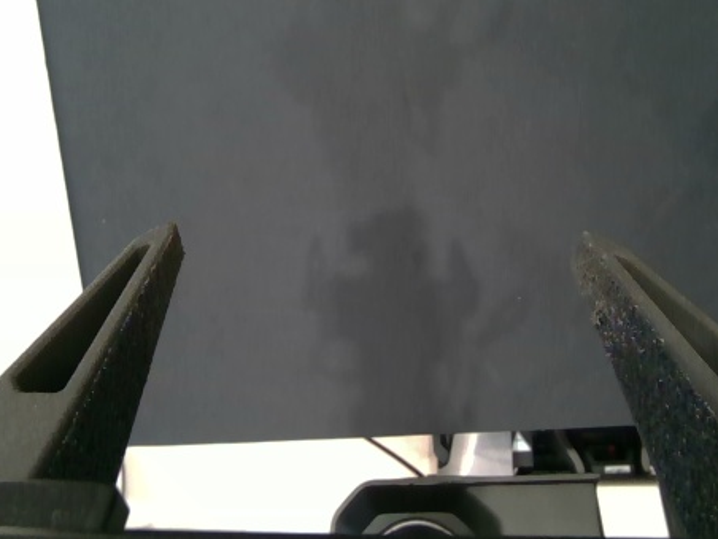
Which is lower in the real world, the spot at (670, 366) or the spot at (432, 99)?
the spot at (432, 99)

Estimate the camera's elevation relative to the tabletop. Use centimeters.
about 40.4cm

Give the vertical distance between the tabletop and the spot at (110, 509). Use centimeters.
about 34.6cm

